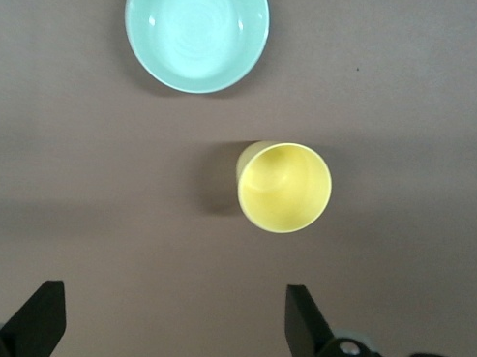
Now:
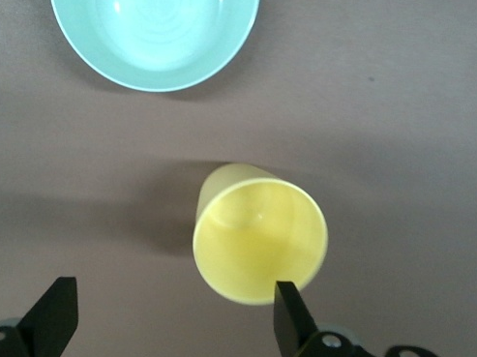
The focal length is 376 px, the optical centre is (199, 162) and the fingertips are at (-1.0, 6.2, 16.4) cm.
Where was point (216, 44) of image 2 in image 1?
[240, 56]
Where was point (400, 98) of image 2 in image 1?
[380, 81]
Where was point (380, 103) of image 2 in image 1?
[366, 86]
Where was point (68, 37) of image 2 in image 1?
[139, 57]
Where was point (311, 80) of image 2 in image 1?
[312, 75]
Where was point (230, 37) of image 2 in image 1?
[250, 49]
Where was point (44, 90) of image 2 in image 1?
[119, 100]
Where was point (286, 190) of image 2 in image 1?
[300, 151]
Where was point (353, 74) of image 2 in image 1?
[343, 67]
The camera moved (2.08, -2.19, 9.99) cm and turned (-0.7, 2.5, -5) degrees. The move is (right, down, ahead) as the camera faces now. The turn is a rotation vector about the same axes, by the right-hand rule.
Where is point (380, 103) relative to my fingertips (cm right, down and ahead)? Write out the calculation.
Same point in image 1: (366, 86)
Lens distortion: small
With the camera's turn undone = (366, 86) rotated by (0.7, -2.5, 5) degrees = (353, 97)
Parallax in x = 353 - 380 = -27 px
Pixels from centre = 353 - 199 = 154 px
Depth = (focal length * move right - pixels from centre * move ahead) / parallax = (376 * 2.08 - 154 * 9.99) / (-27) = (782.08 - 1538.46) / (-27) = -756.38 / (-27) = 28.0 cm
Right of the camera ≈ 13.7 cm
Down from the camera ≈ -4.5 cm
Offset = (right, down, depth) - fingertips = (13.7, -4.5, 28.0) - (-1.0, 6.2, 16.4) = (14.7, -10.7, 11.6) cm
Between the fingers? no
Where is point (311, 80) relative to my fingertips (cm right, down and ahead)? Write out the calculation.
Same point in image 1: (312, 75)
Lens distortion: small
With the camera's turn undone = (312, 75) rotated by (0.7, -2.5, 5) degrees = (302, 81)
Parallax in x = 302 - 311 = -9 px, too small to triangulate
Depth by eye ≈ 27.5 cm
Right of the camera = (x - centre x) * depth / focal length = (311 - 199) * 27.5 / 376 = 8.2 cm
Down from the camera = (y - centre y) * depth / focal length = (80 - 162) * 27.5 / 376 = -6.0 cm
Offset = (right, down, depth) - fingertips = (8.2, -6.0, 27.5) - (-1.0, 6.2, 16.4) = (9.2, -12.2, 11.1) cm
Between the fingers? no
